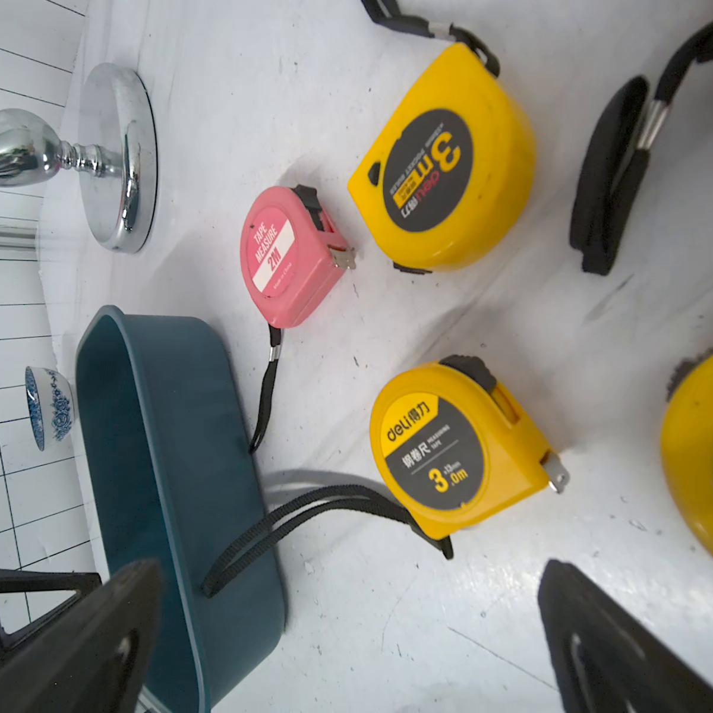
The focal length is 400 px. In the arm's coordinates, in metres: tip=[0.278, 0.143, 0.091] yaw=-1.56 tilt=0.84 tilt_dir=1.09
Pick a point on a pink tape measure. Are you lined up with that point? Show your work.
Pink tape measure: at (296, 256)
Spot straight below the gripper: (466, 507)
Gap right in the image ≈ -0.089 m
Gap up in the image ≈ 0.084 m
Image right, in the arm's axes = (cos(yaw), sin(yaw)) = (cos(-1.56), sin(-1.56)) = (0.011, -1.000)
Image up, in the arm's axes = (-sin(yaw), cos(yaw)) = (1.000, 0.011)
Move = gap right · image right + gap up · image up = -0.089 · (0.011, -1.000) + 0.084 · (1.000, 0.011) = (0.083, 0.090) m
Target = tip + move = (0.278, 0.143) + (0.083, 0.090) = (0.361, 0.233) m
Distance to move = √(0.083² + 0.090²) = 0.122 m
Lined up (within 0.02 m)? 0.122 ≥ 0.02, so no
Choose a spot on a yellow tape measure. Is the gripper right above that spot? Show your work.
Yellow tape measure: at (462, 454)
Spot straight below the gripper: (466, 507)
Gap right in the image ≈ -0.001 m
Gap up in the image ≈ 0.017 m
Image right, in the arm's axes = (cos(yaw), sin(yaw)) = (cos(-1.56), sin(-1.56)) = (0.011, -1.000)
Image up, in the arm's axes = (-sin(yaw), cos(yaw)) = (1.000, 0.011)
Move = gap right · image right + gap up · image up = -0.001 · (0.011, -1.000) + 0.017 · (1.000, 0.011) = (0.017, 0.001) m
Target = tip + move = (0.278, 0.143) + (0.017, 0.001) = (0.295, 0.144) m
Distance to move = √(0.017² + 0.001²) = 0.017 m
Lined up (within 0.02 m)? 0.017 < 0.02, so yes
